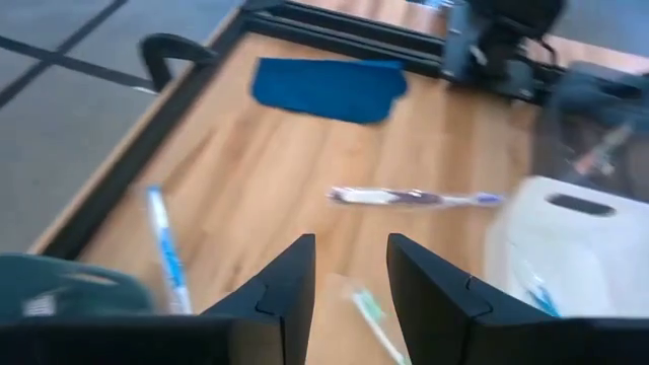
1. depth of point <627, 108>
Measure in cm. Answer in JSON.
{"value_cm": 41.2}
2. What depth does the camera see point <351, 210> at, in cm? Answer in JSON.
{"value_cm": 35.3}
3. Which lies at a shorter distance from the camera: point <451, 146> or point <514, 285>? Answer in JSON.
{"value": "point <514, 285>"}
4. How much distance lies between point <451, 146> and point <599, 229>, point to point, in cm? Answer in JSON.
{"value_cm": 17.1}
